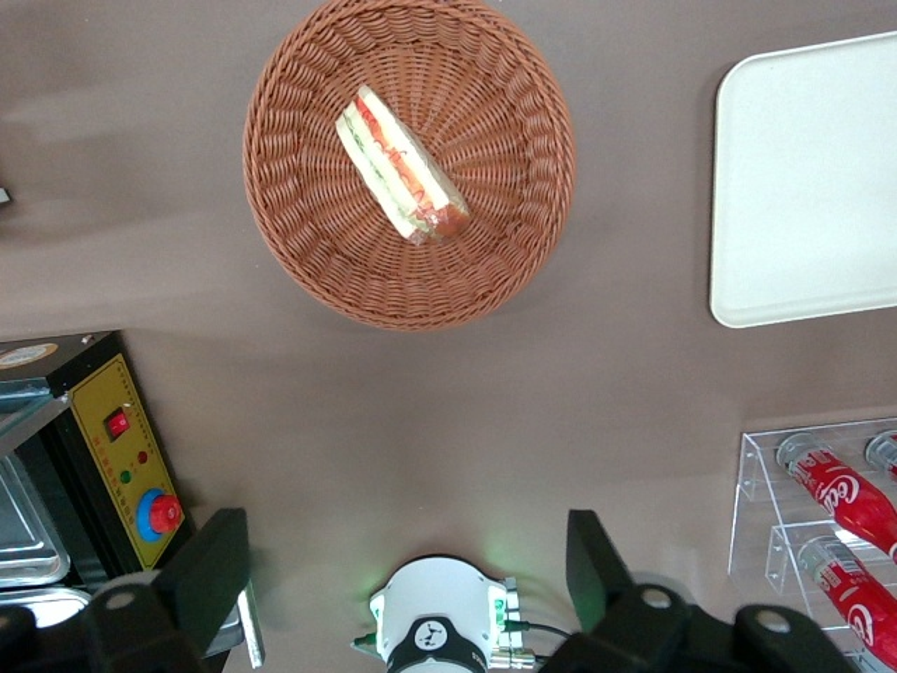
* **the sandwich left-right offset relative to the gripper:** Left 0.028 metres
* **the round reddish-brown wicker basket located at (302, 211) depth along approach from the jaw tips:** 0.391 metres
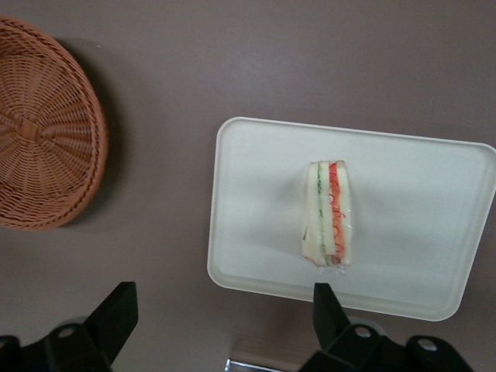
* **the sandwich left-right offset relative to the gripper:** Right 0.112 metres
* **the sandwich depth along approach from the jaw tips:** 0.210 metres
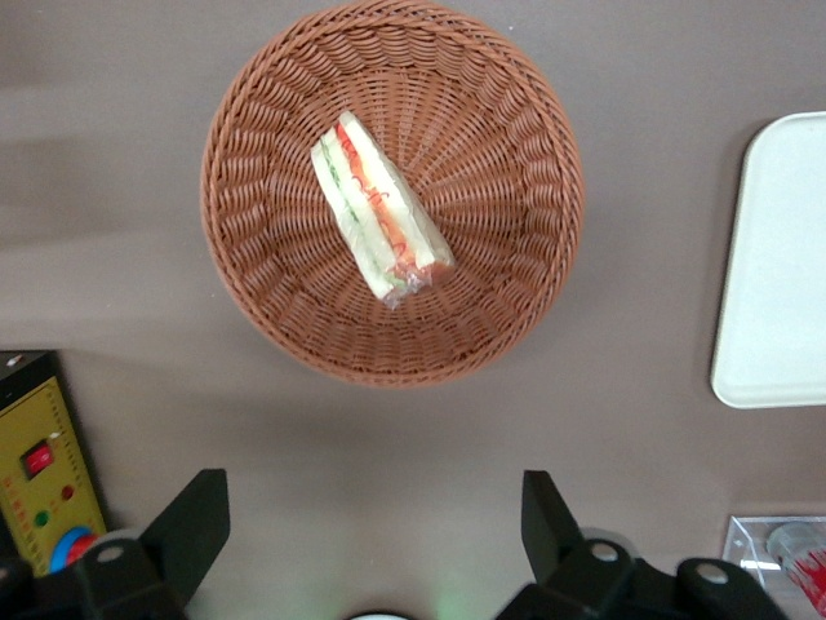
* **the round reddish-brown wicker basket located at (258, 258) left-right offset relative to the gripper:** Left 0.121 metres
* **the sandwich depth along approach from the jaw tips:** 0.192 metres
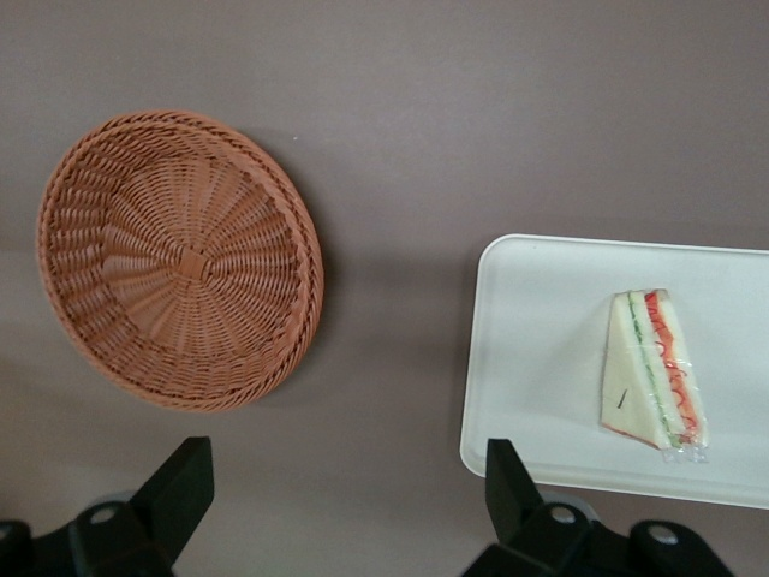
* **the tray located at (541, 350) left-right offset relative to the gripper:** Right 0.170 metres
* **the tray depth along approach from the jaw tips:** 0.304 metres
